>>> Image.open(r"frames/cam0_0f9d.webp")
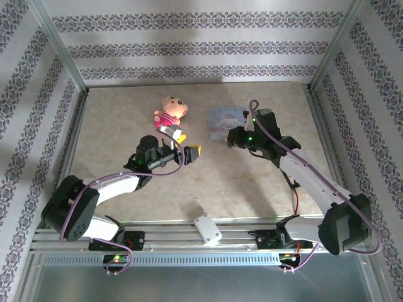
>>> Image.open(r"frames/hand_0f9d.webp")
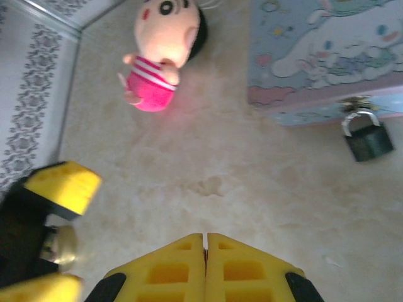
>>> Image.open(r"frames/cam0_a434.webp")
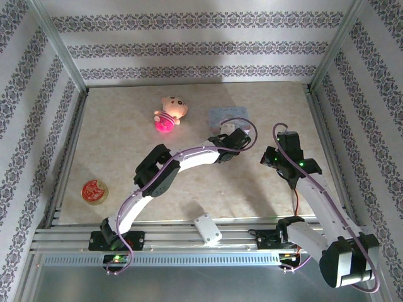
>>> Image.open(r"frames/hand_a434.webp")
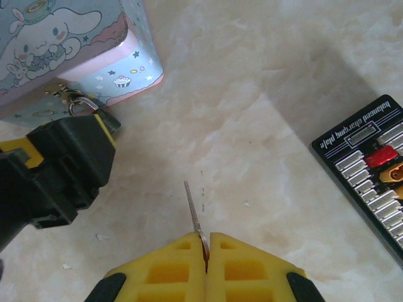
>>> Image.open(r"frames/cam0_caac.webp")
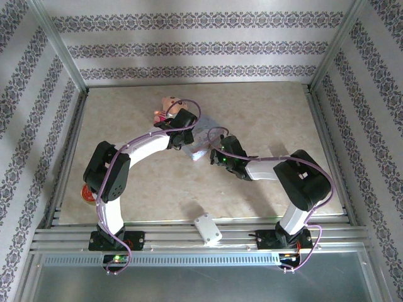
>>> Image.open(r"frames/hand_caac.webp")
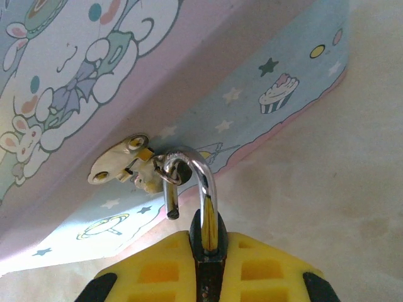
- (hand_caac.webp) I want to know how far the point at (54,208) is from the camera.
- 3.0in
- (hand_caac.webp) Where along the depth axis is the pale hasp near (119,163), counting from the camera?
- 2.9in
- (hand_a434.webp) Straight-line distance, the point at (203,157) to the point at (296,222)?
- 3.9in
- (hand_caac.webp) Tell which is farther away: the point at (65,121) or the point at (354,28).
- the point at (354,28)
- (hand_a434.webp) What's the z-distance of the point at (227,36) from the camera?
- 9.9in
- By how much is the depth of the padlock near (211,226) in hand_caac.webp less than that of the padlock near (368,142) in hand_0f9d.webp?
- 5.4in
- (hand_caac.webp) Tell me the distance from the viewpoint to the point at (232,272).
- 2.6in
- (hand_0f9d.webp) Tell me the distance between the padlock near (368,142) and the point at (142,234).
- 13.3in
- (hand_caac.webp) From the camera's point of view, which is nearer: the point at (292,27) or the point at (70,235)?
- the point at (292,27)
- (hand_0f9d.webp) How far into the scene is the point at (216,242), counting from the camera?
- 3.2in
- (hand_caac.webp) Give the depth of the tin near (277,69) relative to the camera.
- 2.9in
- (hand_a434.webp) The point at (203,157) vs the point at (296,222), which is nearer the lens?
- the point at (296,222)
